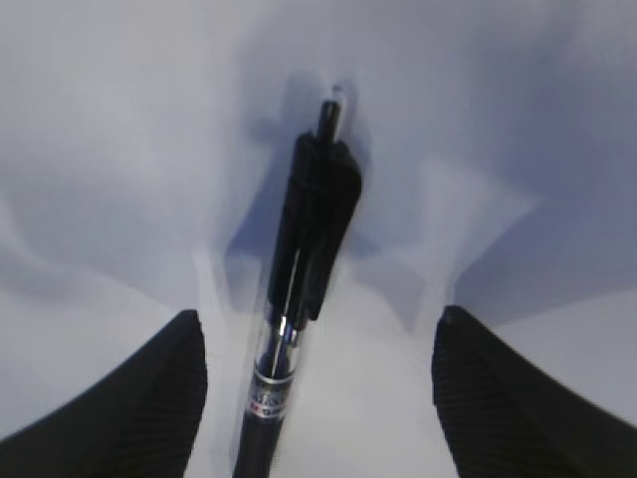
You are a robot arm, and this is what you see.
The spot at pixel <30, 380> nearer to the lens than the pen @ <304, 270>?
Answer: No
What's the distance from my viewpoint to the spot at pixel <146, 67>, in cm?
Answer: 10.5 cm
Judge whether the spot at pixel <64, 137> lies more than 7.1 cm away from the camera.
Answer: Yes
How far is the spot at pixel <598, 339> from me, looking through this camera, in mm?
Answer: 127 mm
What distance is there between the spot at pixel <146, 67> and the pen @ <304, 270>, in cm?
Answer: 5.6 cm
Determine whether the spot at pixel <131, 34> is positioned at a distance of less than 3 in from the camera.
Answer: No
